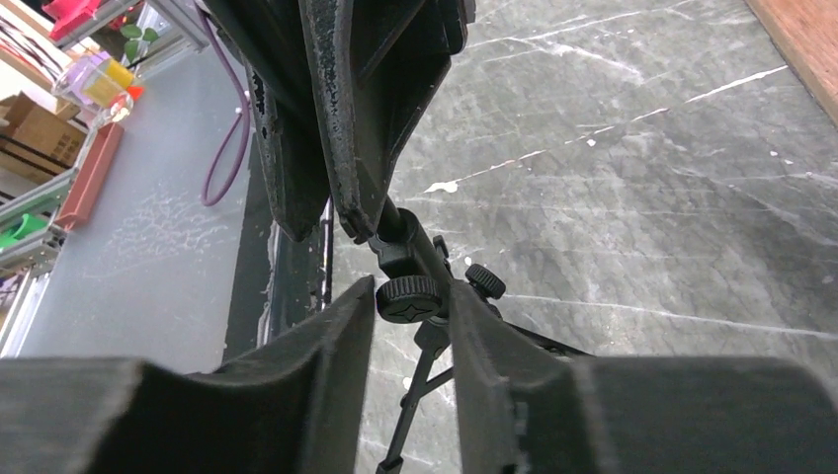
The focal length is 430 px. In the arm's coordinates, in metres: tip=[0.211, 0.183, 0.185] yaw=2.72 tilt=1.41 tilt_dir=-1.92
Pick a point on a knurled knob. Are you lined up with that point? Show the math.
Knurled knob: at (408, 297)
Going straight down, the gripper lands at: (410, 288)
Offset right in the picture ~ 0.002 m
Offset up in the picture ~ -0.005 m
Picture right, in the arm's axes = (cos(yaw), sin(yaw)) = (cos(2.72), sin(2.72)) = (-0.912, 0.409)
Picture up, in the arm's axes = (-sin(yaw), cos(yaw)) = (-0.409, -0.912)
Move = offset right * picture right + offset up * picture up = 0.002 * (-0.912, 0.409) + (-0.005) * (-0.409, -0.912) = (0.000, 0.005) m
Goal = tip + move = (0.211, 0.183) + (0.000, 0.005) = (0.211, 0.188) m
Distance to move = sqrt(0.000**2 + 0.005**2) = 0.005 m
Lined up (within 0.02 m)? 0.005 < 0.02, so yes
